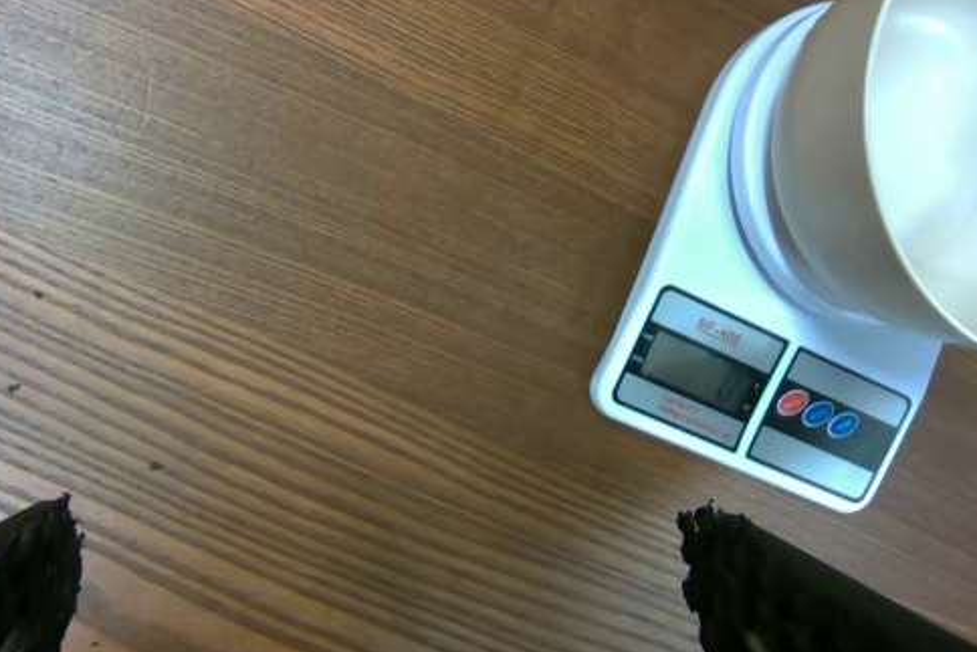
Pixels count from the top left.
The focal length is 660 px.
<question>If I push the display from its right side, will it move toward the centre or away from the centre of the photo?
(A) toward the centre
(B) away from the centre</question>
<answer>A</answer>
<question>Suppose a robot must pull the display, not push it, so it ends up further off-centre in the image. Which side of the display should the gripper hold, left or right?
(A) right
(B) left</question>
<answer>A</answer>
